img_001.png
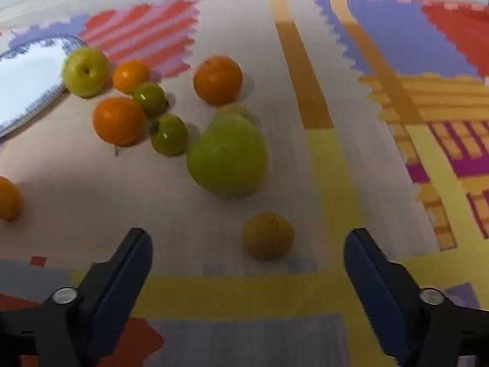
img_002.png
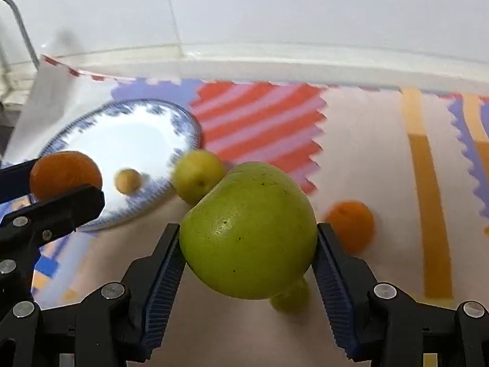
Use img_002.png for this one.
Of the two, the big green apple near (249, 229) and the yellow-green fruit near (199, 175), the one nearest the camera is the big green apple.
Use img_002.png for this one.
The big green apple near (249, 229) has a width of 0.048 meters.
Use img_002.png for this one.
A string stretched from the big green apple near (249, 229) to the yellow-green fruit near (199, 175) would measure 0.166 meters.
